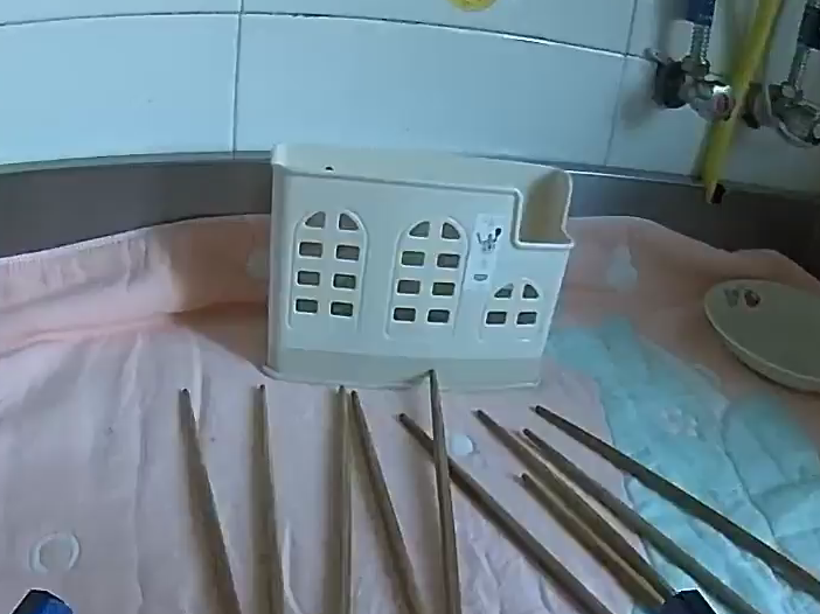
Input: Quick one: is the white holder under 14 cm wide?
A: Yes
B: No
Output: B
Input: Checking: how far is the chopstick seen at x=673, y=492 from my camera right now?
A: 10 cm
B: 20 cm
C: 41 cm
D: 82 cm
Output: C
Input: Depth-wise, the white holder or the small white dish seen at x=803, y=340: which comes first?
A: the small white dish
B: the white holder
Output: B
